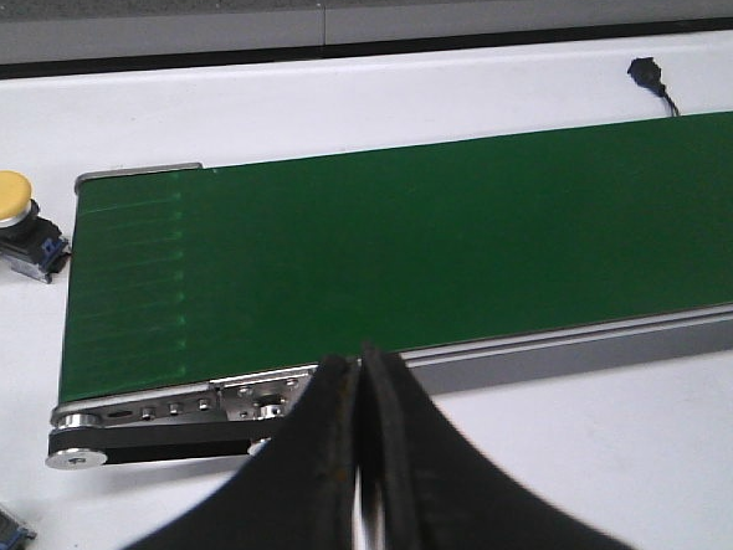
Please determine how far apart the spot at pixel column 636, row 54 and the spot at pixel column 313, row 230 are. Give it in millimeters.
404 mm
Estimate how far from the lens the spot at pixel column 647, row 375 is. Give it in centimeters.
40.8 cm
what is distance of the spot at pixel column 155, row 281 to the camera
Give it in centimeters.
34.6 cm
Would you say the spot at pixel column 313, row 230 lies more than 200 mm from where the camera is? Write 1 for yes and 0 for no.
1
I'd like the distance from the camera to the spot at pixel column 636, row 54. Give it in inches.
23.0 in
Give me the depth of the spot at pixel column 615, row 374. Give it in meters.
0.408 m
